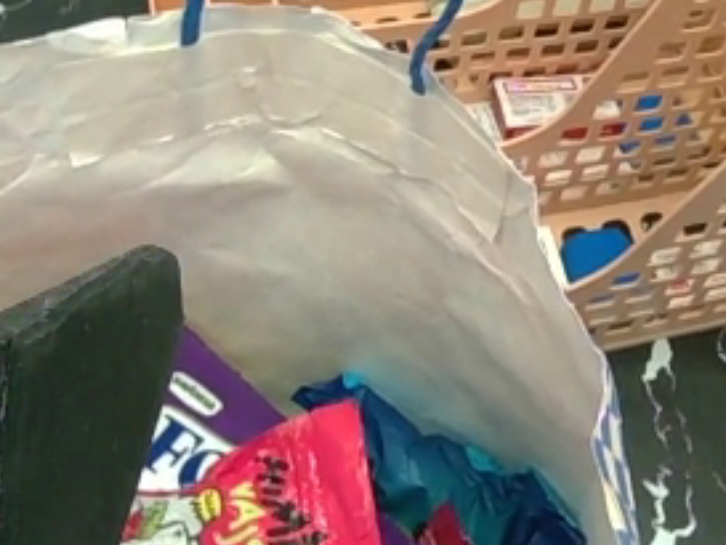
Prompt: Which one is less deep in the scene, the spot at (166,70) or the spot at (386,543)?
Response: the spot at (166,70)

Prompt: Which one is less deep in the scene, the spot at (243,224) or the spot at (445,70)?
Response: the spot at (243,224)

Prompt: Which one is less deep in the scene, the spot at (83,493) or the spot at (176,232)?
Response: the spot at (83,493)

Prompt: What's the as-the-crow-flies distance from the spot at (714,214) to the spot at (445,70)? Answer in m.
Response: They're about 0.208 meters apart.

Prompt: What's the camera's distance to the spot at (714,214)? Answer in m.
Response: That's 0.418 meters.

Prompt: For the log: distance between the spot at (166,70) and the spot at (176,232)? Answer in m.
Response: ~0.087 meters

